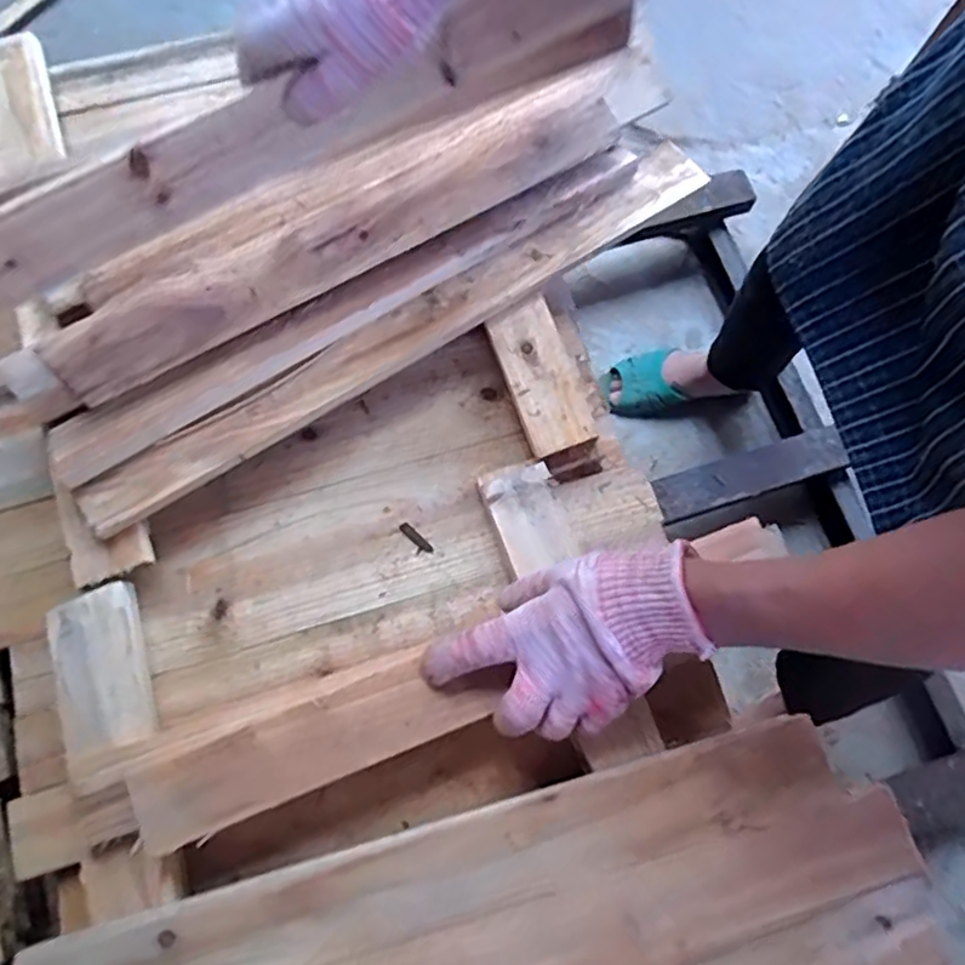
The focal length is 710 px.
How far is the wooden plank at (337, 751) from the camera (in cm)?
45.6
